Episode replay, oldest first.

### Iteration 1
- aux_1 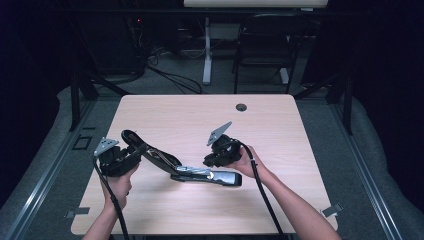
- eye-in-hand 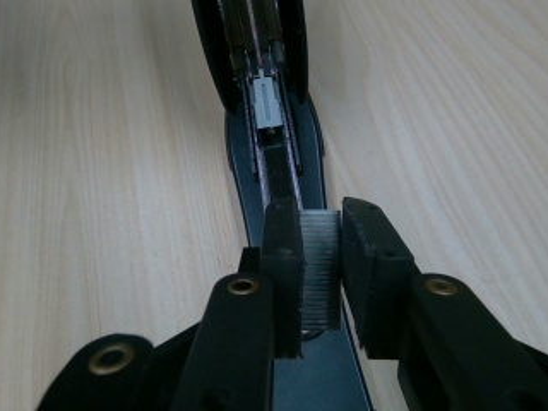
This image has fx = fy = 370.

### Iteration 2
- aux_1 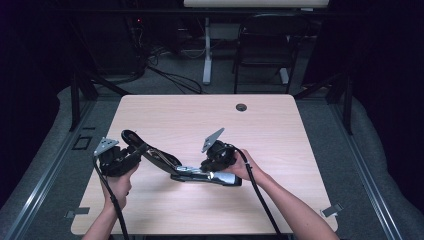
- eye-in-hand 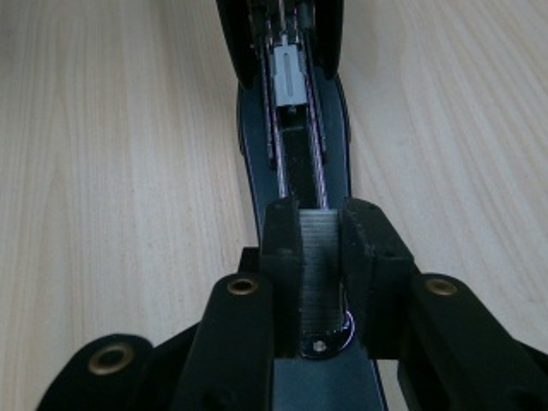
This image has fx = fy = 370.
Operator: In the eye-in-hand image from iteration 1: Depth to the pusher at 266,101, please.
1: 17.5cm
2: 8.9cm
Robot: 1
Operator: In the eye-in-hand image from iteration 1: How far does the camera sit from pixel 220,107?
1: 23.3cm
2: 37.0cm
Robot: 1
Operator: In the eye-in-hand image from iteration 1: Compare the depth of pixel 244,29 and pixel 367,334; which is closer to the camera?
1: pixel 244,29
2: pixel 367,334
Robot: 2
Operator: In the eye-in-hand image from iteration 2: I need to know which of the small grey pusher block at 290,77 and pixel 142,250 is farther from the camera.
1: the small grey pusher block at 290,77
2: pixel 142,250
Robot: 2
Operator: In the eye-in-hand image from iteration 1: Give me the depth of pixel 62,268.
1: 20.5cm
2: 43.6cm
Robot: 1
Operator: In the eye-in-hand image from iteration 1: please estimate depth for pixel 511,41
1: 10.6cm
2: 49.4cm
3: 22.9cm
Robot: 3
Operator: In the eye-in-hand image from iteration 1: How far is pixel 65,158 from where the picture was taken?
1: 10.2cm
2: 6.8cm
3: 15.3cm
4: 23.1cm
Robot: 4
